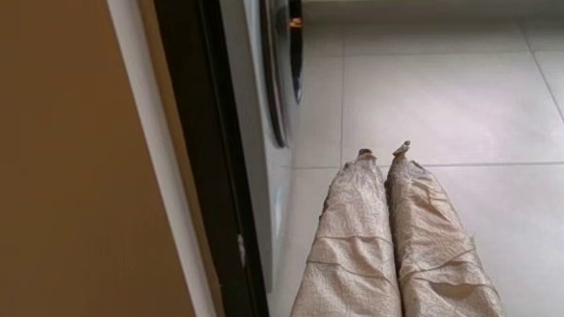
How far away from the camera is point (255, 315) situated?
79.0 centimetres

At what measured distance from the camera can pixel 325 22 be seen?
2.118 meters

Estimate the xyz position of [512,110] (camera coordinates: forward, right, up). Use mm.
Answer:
(1686, 628, 130)

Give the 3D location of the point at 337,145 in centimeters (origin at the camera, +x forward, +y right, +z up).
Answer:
(162.9, 14.6, 3.2)

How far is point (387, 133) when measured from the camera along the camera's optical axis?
1655mm

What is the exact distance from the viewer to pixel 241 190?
68.2 cm

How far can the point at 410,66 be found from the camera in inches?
73.75

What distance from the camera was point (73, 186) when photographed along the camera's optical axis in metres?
0.545

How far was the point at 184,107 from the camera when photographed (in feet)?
1.956

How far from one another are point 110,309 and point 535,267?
95.9 centimetres

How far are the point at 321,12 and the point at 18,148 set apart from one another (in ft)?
5.554

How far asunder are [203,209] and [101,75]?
9.05 inches

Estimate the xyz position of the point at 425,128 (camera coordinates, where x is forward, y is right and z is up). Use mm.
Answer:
(1656, 380, 79)

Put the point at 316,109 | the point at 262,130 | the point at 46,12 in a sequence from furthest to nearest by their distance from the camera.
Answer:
1. the point at 316,109
2. the point at 262,130
3. the point at 46,12

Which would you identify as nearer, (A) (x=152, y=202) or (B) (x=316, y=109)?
(A) (x=152, y=202)

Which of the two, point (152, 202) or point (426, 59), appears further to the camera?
point (426, 59)

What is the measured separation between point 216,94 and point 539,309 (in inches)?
35.73

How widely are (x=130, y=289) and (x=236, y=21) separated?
15.73 inches

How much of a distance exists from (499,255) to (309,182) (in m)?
0.477

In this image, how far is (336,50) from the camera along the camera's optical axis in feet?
6.496

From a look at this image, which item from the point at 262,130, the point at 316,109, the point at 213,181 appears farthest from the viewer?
the point at 316,109

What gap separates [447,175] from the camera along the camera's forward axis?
4.978ft

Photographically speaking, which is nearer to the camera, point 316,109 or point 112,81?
point 112,81
